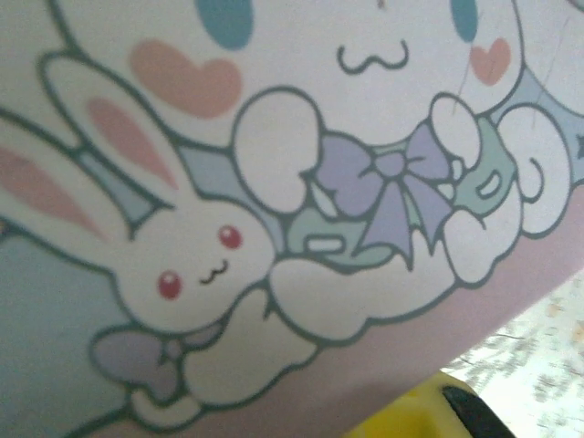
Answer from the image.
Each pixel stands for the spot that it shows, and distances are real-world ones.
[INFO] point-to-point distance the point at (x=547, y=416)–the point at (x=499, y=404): 4.8 cm
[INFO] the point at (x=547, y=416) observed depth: 19.8 cm
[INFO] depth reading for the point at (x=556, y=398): 20.2 cm
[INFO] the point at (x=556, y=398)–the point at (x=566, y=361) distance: 2.2 cm
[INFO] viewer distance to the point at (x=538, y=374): 19.4 cm
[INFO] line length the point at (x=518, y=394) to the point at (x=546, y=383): 2.6 cm
